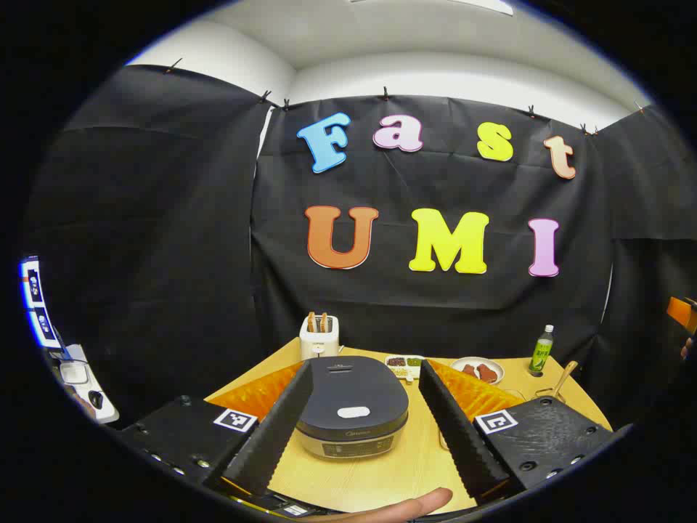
Give the depth of the toaster at pixel <319, 337> relative to the camera.
Estimated at 66.0cm.
Please tell me the depth of the white oval button at pixel <353, 412> as seen from the camera.
Around 28.5cm.
what is distance of point <395, 264> to the camera
It's about 95.8cm away.
In the actual world, the toaster at pixel <319, 337> is how far from the white oval button at pixel <353, 412>?
About 38.7cm, straight-line.
How far from the camera would you say point <334, 306> is?
It's roughly 99.0cm from the lens.
Need the farther of point <257, 136> and point <547, 281> from the camera.
Point <257, 136> is farther.
Can you tell if point <254, 276> is more than 170cm away from the camera? Write 1 for yes and 0 for no.
0
Quick one: depth of point <544, 207>?
Close to 74.7cm.
